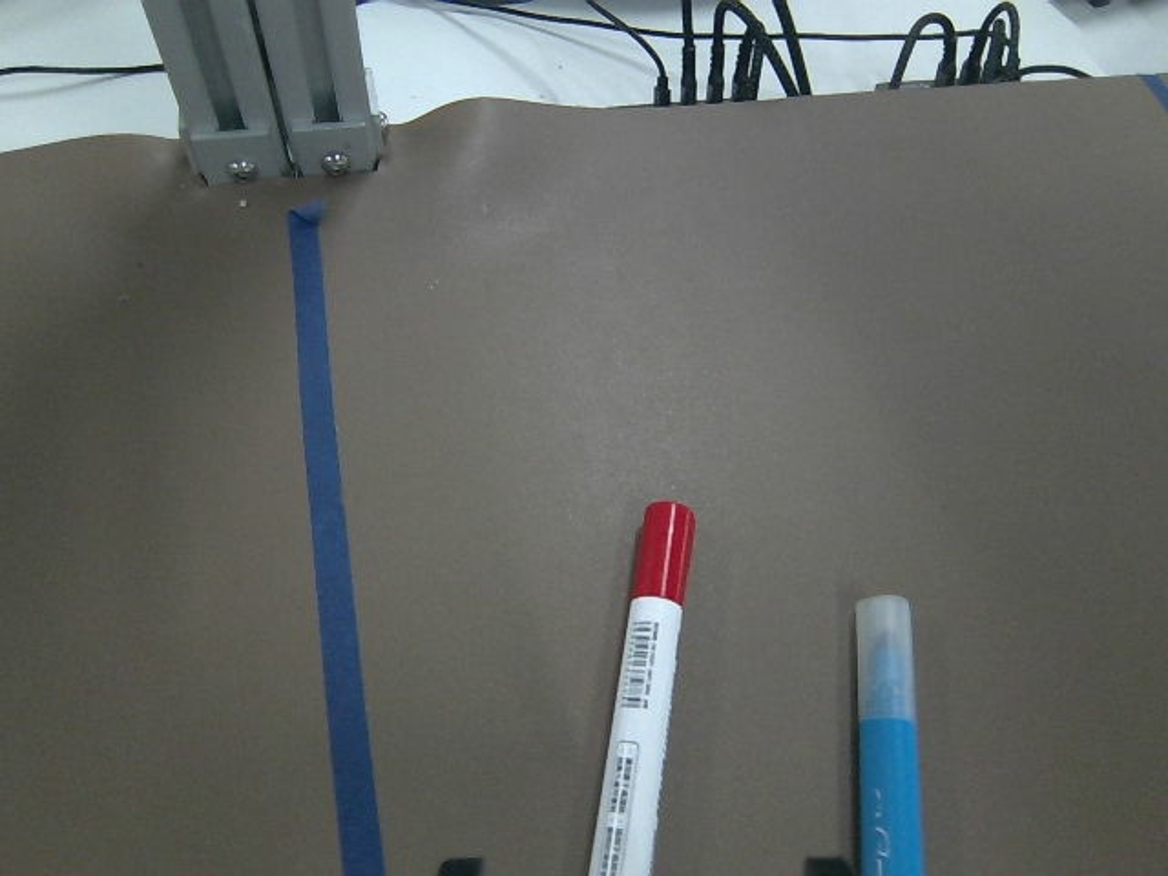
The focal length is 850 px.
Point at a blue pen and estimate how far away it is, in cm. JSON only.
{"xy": [889, 767], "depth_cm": 22.5}
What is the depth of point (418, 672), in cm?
23.6
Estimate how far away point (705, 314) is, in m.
0.310
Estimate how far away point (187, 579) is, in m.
0.243
